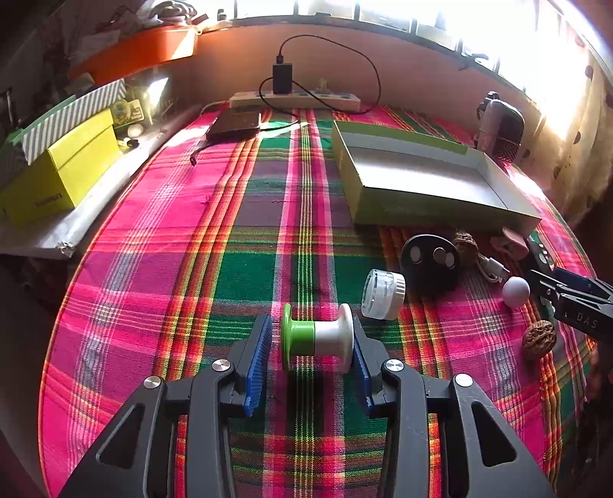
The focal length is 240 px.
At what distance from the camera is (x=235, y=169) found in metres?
0.229

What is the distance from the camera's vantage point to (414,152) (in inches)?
10.61

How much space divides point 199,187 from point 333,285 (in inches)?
6.32

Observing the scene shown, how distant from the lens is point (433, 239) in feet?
0.470

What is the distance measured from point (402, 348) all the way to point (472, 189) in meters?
0.246

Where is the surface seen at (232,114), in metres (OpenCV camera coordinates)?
(-0.124, -0.245, 0.328)

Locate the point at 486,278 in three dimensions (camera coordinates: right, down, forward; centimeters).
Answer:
(14.8, 1.5, 15.3)

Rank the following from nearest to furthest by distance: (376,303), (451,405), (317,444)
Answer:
(451,405) → (317,444) → (376,303)

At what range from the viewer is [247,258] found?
156mm

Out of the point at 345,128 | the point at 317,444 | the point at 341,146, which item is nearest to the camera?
the point at 317,444

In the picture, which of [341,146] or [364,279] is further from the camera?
[341,146]

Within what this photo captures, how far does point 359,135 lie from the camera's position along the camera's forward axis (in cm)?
25.5

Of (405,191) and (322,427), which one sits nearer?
(322,427)

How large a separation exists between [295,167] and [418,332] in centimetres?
19.3

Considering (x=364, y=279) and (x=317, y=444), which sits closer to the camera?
(x=317, y=444)

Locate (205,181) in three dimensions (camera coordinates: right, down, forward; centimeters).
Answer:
(-10.2, -8.0, 21.5)

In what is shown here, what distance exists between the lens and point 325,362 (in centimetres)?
11.6

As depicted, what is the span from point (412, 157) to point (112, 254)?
1.154 feet

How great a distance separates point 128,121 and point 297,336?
52.9 cm

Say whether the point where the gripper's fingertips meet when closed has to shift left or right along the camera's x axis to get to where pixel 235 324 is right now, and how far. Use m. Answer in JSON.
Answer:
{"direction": "left", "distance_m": 0.040}

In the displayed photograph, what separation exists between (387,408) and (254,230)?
0.147 meters

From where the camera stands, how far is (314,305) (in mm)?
137

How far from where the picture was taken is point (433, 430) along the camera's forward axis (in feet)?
0.296

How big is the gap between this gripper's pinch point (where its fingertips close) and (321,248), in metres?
0.056

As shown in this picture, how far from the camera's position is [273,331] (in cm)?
12.7

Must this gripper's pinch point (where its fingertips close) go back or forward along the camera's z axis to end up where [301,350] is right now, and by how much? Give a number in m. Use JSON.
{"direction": "back", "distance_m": 0.031}

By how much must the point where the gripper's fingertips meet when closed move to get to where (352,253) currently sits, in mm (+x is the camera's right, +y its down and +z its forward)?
(32, -40, 33)
